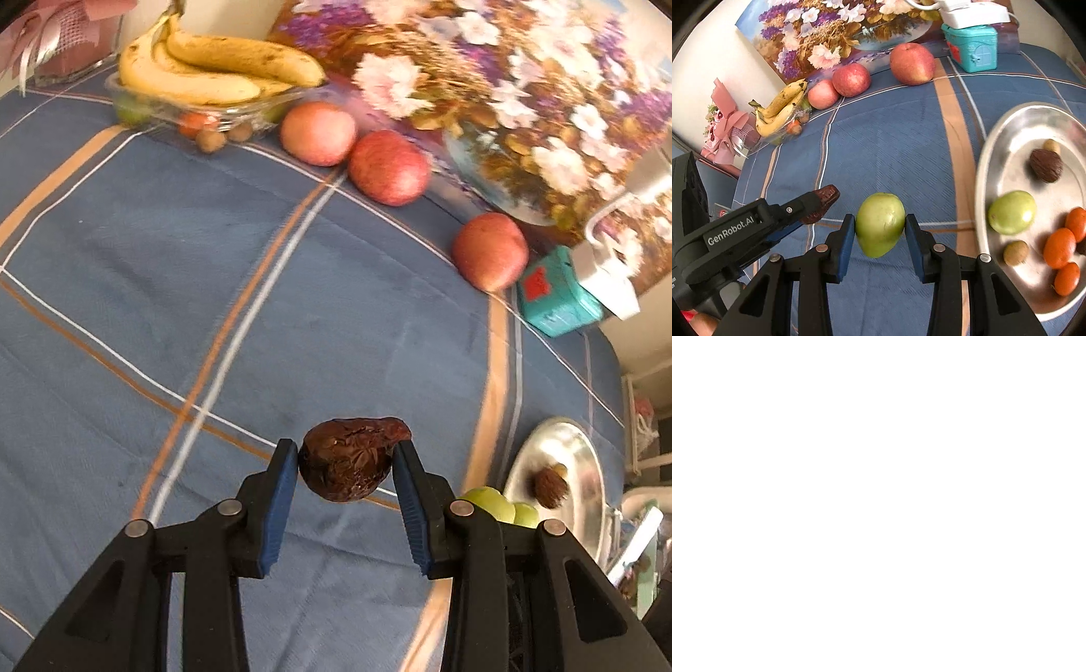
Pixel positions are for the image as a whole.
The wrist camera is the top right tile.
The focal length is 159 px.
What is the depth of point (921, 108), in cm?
19.4
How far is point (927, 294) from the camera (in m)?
0.117
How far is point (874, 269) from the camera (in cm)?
15.1
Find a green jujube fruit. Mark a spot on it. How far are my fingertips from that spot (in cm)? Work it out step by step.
Where the fingertips would meet: pixel (879, 221), depth ≈ 12.9 cm
Green jujube fruit: pixel (880, 224), depth ≈ 10.4 cm
Ahead = object depth − fingertip depth = 10.4 − 12.9 = -2.5 cm
Right of the fingertips ≈ 0.0 cm
Down from the fingertips ≈ -0.5 cm
Straight-line distance = √(ahead² + right² + down²) = √((-2.5)² + 0.0² + (-0.5)²) = 2.5 cm
